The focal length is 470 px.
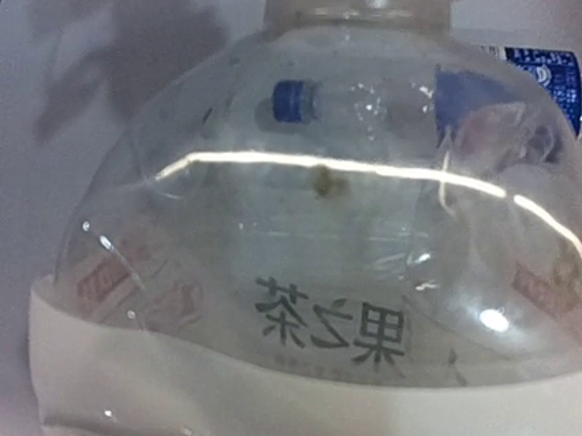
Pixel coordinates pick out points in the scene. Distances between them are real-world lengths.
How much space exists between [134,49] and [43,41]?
0.133 metres

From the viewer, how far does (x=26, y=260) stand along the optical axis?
35.9 cm

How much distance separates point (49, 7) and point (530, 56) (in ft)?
1.472

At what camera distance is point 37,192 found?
14.40 inches

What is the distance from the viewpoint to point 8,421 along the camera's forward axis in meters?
0.344

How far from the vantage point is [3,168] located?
38.7cm

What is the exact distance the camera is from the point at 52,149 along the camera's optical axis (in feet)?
1.205

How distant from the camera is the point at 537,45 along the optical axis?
260mm

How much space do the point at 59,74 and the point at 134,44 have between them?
0.089m

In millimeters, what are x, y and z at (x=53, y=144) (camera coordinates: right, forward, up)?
(-208, 368, 64)

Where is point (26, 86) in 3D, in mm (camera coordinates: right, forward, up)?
(-262, 396, 128)

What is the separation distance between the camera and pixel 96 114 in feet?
1.172

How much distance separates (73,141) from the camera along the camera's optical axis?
0.360m

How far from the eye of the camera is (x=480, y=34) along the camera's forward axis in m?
0.273

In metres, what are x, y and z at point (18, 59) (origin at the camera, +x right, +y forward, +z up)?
(-0.286, 0.410, 0.164)
